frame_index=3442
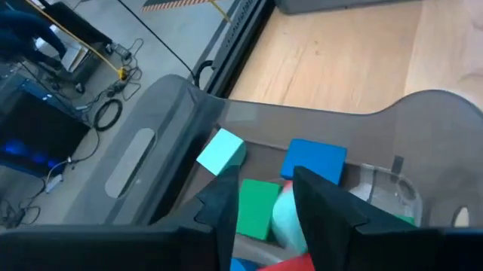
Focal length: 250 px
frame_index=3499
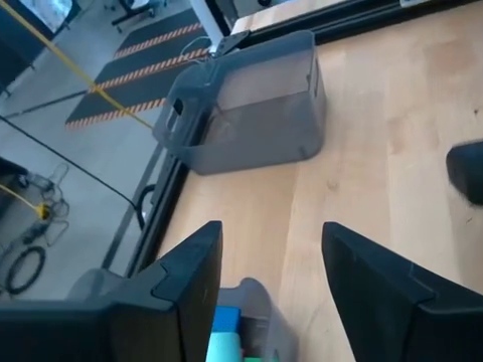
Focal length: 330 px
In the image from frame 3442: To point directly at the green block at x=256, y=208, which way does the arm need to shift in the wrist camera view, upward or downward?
down
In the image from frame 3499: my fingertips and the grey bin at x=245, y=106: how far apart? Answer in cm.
39.2 cm
